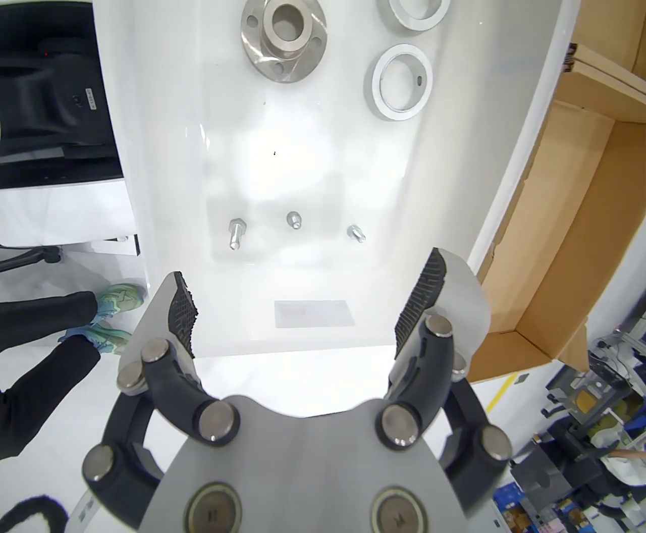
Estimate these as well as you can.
Query: Which would the camera see as farther away: the surface at (134, 198) or the white tray near (303, 150)?
[A] the surface at (134, 198) [B] the white tray near (303, 150)
Result: [B]
Query: Tell me if the pale label near (311, 313) is nearer to the camera than 43cm.
[A] No [B] Yes
Result: [B]
Query: How far does the camera sit from the surface at (450, 95)?
[A] 19.1cm [B] 28.7cm [C] 43.0cm [D] 12.8cm
Result: [A]
Query: So how much further back is the surface at (66, 408) than the surface at (521, 231), then?
[A] 394.8cm [B] 797.5cm [C] 195.5cm [D] 96.8cm
Result: [D]
Query: What's nearer the camera in this picture, the surface at (561, 323) or the surface at (181, 112)?
[A] the surface at (561, 323) [B] the surface at (181, 112)
Result: [B]
Query: I'd like to know the distance between the white tray near (303, 150) and the pale label near (311, 313).
[A] 8.1cm [B] 12.9cm [C] 20.4cm [D] 32.4cm
Result: [B]
Query: Say the depth of the surface at (207, 19).
[A] 9.0cm [B] 14.5cm
Result: [B]
